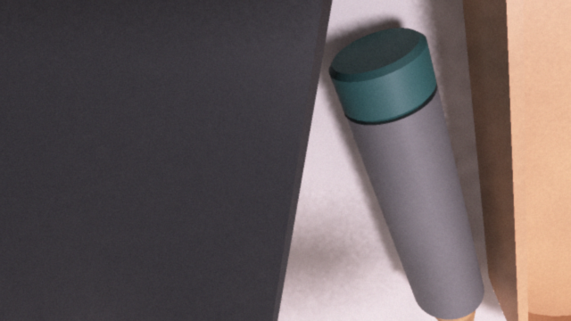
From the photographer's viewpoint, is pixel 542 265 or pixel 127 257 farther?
pixel 542 265

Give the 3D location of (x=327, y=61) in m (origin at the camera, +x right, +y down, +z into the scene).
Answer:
(0.009, -0.020, 0.086)

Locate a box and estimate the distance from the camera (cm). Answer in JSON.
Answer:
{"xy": [153, 155], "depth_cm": 4.2}

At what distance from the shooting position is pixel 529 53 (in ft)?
0.264

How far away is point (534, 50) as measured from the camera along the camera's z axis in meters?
0.080

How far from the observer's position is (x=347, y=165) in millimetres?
101

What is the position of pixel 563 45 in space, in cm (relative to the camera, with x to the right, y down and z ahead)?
(5.1, -2.1, 7.9)

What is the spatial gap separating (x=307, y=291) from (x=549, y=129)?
7.8 centimetres

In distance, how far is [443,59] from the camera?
0.085 metres

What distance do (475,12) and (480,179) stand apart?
43 mm

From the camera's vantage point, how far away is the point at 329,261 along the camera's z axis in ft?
0.398

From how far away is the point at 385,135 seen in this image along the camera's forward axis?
76 mm

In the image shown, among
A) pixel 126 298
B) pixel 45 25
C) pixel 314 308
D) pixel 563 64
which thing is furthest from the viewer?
pixel 314 308

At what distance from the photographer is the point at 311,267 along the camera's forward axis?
12.3 centimetres

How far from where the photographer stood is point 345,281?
0.126 metres

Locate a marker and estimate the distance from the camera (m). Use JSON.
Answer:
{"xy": [411, 166], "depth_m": 0.079}

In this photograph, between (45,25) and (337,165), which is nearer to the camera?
(45,25)

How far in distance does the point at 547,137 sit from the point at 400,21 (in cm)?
4.1

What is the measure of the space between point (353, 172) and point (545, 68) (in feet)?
0.145
